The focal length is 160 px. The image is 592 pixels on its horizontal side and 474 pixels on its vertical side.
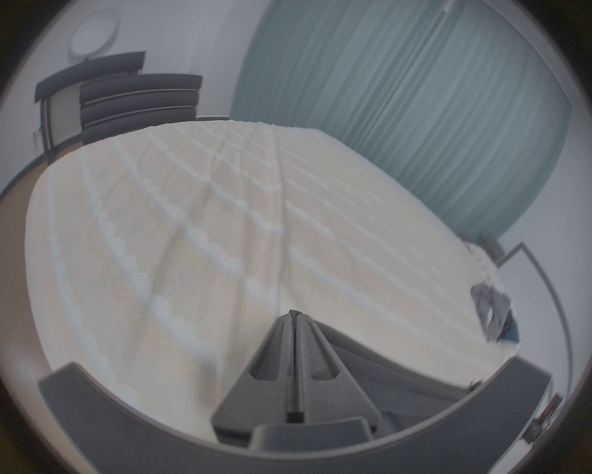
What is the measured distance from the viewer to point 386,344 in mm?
159

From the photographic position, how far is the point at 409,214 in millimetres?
545

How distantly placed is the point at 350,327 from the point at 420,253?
1.119 feet

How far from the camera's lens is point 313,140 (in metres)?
0.712

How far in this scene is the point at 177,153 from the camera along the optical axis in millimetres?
246

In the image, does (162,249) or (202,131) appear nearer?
(162,249)

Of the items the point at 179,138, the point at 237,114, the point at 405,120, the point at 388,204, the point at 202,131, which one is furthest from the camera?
the point at 237,114

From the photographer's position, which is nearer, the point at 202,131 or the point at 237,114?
the point at 202,131

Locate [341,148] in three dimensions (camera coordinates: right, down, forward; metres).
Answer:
(0.288, -0.545, 0.883)

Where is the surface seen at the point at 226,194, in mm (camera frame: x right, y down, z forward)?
(-102, -63, 223)

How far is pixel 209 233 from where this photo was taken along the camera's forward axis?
0.563 feet

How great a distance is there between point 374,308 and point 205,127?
563mm

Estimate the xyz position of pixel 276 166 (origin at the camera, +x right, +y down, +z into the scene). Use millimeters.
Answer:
(-39, -152, 324)

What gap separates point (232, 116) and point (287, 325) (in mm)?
2248

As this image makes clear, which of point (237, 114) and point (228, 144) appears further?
point (237, 114)

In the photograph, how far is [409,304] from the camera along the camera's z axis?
221 mm

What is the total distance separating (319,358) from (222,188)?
24.6cm

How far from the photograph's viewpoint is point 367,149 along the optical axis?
119.6 cm

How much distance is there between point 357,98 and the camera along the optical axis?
1.010 m

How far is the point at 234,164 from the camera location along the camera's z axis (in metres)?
0.286

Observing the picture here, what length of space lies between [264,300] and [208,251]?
0.079 meters

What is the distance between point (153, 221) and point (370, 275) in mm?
303

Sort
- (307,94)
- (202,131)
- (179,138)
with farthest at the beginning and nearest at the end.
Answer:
1. (307,94)
2. (202,131)
3. (179,138)
